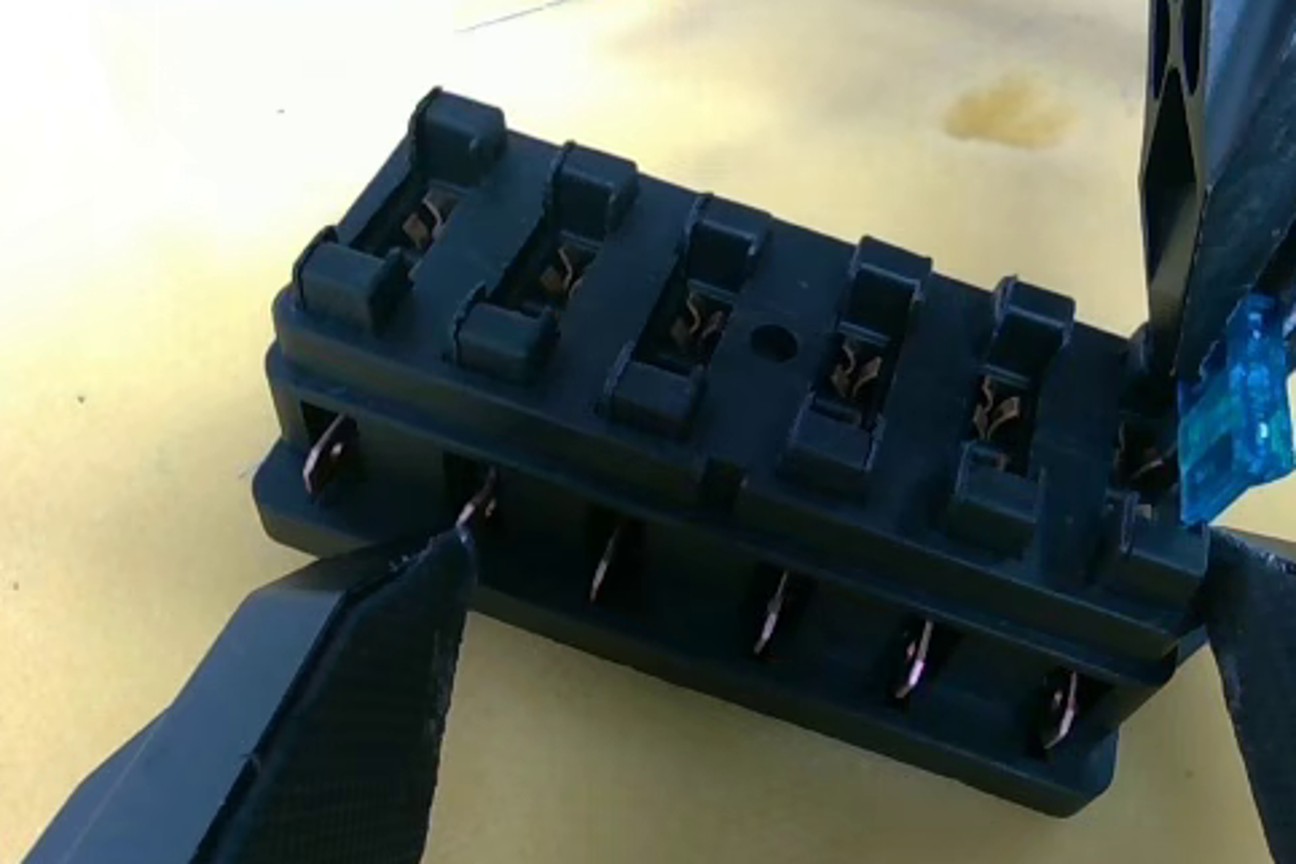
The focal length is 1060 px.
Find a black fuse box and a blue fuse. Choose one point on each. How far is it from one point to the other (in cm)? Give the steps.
Black fuse box: pixel (806, 476), depth ~ 10.1 cm
Blue fuse: pixel (1235, 422), depth ~ 8.7 cm
Difference across the image ~ 3.5 cm
Depth difference = 10.1 - 8.7 = 1.4 cm
Distance = sqrt(difference across the image**2 + depth difference**2) = sqrt(3.5**2 + 1.4**2) = 3.8 cm
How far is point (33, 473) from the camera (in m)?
0.121
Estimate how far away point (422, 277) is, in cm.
10.8
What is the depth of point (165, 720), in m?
0.063
